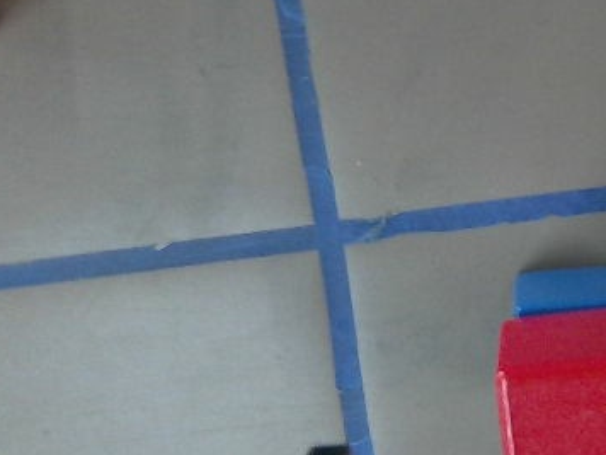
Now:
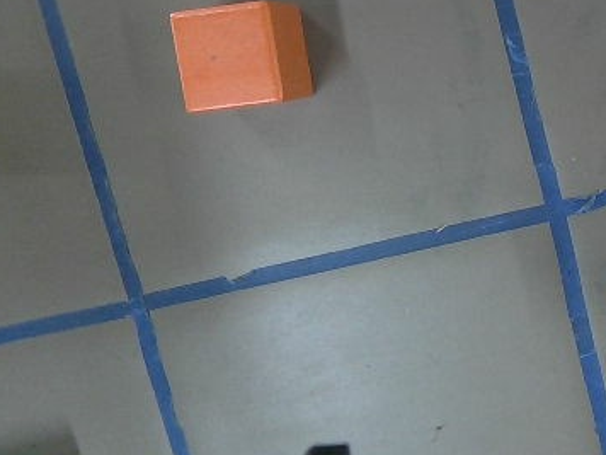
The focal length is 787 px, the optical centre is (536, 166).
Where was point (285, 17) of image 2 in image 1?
out of view
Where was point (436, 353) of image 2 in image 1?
[143, 422]
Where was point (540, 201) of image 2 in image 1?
[308, 220]
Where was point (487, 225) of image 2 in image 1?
[229, 247]
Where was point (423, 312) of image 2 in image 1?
[127, 362]
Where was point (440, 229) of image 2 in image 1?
[161, 245]
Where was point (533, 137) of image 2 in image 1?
[305, 127]
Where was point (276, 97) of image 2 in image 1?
out of view
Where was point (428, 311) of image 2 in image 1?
[135, 360]
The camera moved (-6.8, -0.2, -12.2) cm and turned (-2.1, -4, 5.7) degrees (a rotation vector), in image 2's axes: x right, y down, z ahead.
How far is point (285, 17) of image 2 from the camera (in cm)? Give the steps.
Match in image 1: out of view, so can't triangulate
Depth by eye ≈ 40.0 cm
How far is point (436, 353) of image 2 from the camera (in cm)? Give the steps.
Match in image 1: (143, 422)
Lens distortion: small
Without the rotation = (143, 422) rotated by (2.1, 4, -5.7) degrees = (238, 417)
Parallax in x = 238 − 436 = -198 px
Pixels from centre = 238 − 536 = -298 px
Depth = (focal length × move right − pixels from centre × move ahead) / parallax = (787 × (-6.8) − (-298) × (-12.2)) / (-198) = (-5351.6 − 3635.6) / (-198) = -8987.2 / (-198) = 45.4 cm
